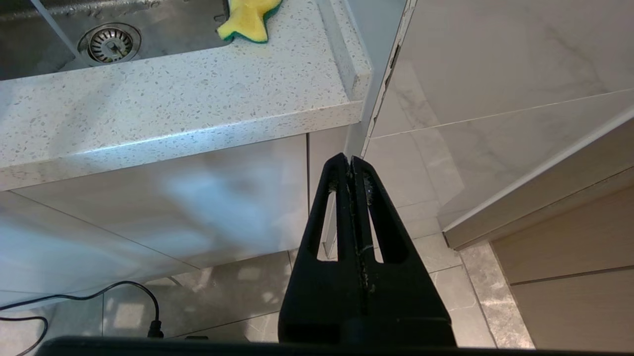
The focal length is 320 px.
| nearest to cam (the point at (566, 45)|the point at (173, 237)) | point at (566, 45) |
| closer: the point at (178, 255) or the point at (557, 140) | point at (557, 140) |
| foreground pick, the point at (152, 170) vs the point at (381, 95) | point at (381, 95) |
